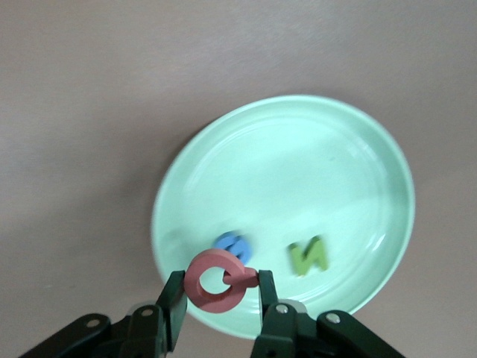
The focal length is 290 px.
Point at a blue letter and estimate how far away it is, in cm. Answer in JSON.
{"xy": [232, 242], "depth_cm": 23.0}
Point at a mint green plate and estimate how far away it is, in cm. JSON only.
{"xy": [299, 171], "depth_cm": 22.6}
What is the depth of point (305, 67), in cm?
20.8
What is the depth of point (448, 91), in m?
0.23
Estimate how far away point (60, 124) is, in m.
0.20
